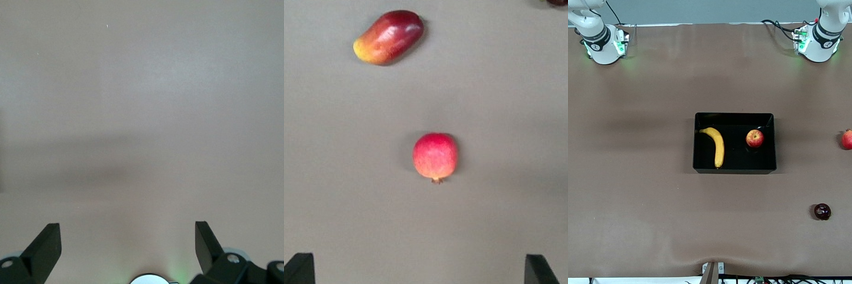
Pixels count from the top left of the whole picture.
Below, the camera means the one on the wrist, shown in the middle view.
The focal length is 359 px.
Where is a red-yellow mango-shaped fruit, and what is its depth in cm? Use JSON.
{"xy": [388, 36], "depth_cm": 56.6}
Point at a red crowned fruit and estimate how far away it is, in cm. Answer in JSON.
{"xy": [434, 157], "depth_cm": 58.3}
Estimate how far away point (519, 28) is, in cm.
59.6
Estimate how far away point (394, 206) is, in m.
0.678
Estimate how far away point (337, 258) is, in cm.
71.1
